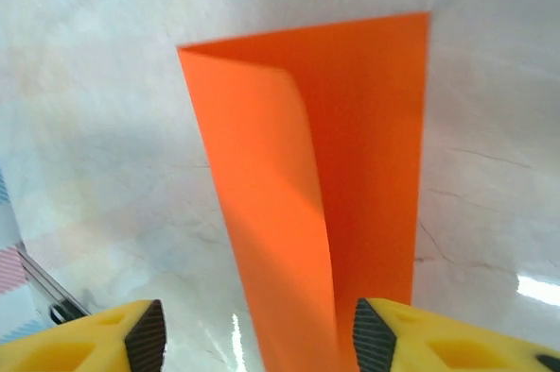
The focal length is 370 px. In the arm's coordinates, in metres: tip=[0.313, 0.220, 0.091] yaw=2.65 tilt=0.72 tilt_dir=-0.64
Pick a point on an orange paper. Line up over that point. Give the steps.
Orange paper: pixel (310, 110)
Spot straight below the gripper: (389, 210)
Error right in the picture: about -0.036 m
Error up in the picture: about 0.037 m
Picture right, in the arm's axes = (cos(yaw), sin(yaw)) = (cos(2.65), sin(2.65)) = (-0.882, 0.472)
Picture up, in the arm's axes = (-sin(yaw), cos(yaw)) = (-0.472, -0.882)
Move = error right * picture right + error up * picture up = -0.036 * (-0.882, 0.472) + 0.037 * (-0.472, -0.882) = (0.014, -0.050) m
Target = tip + move = (0.313, 0.220) + (0.014, -0.050) = (0.327, 0.170) m
Distance to move = sqrt(0.014^2 + (-0.050)^2) = 0.052 m
Lined up to begin with (within 0.02 m)? 0.052 >= 0.02, so no
